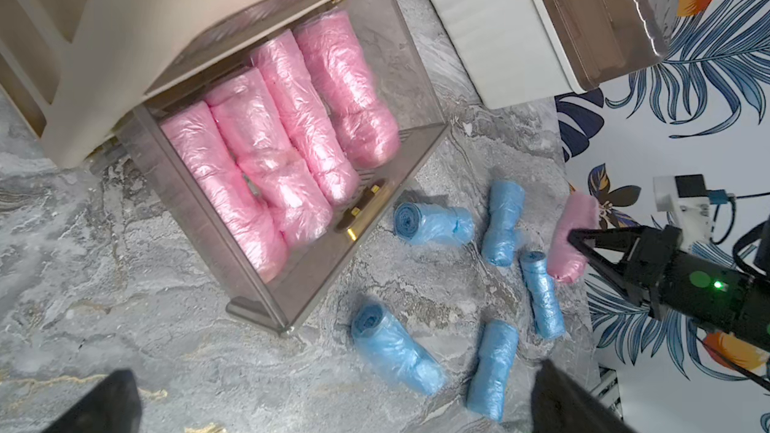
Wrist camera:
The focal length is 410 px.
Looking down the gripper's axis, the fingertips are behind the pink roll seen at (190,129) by 0.14 meters.
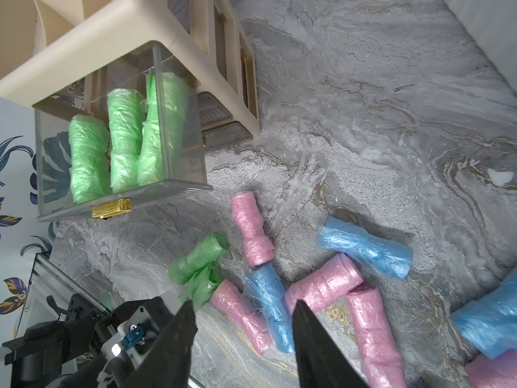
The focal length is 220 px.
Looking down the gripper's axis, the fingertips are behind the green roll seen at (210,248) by 0.21 meters.
